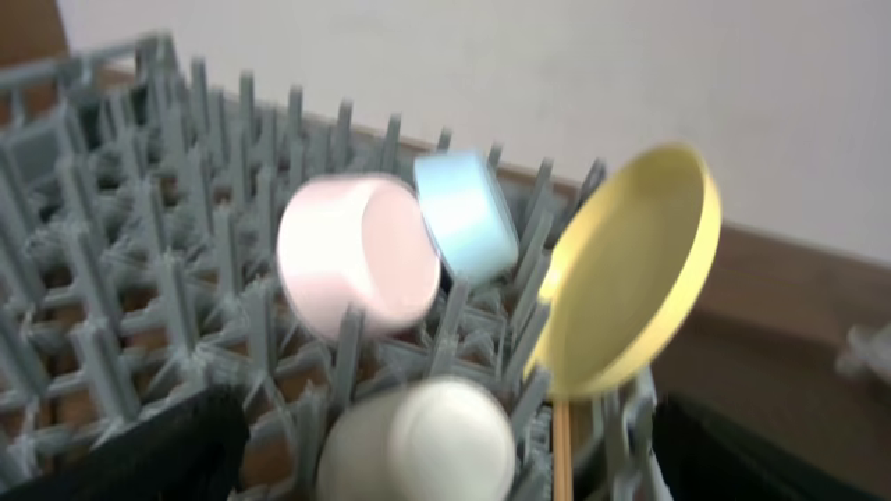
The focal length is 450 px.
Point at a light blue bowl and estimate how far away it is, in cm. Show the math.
Pixel: (465, 209)
Edges: (444, 155), (491, 279)
Size in pixels = √((491 − 444)² + (279 − 155)²) = 133 px
True size ≈ 9.8 cm
Distance from the camera = focal length × true size / size in pixels = 450 × 9.8 / 133 = 33.2 cm
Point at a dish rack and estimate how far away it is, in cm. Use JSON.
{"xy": [159, 238], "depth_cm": 30.6}
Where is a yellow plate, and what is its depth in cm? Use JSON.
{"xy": [632, 256], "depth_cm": 30.7}
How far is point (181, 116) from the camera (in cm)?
39.0
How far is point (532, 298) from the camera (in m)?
0.341
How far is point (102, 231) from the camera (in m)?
0.354
